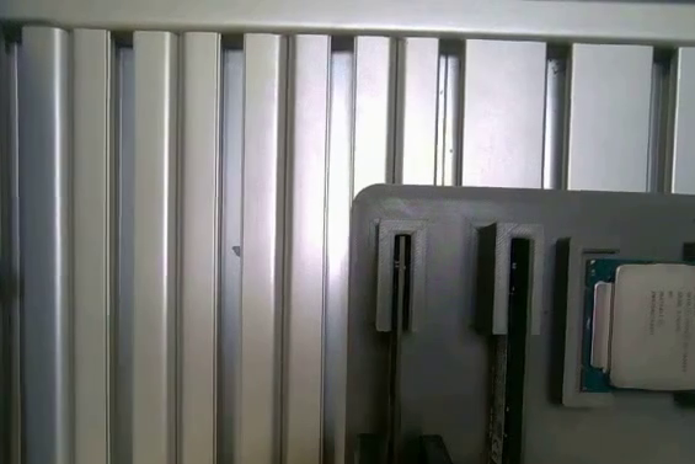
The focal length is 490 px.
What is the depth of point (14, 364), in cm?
18.1
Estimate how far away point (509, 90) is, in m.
0.178
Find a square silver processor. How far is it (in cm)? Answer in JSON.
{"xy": [668, 307], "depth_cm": 16.0}
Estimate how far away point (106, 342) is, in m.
0.181
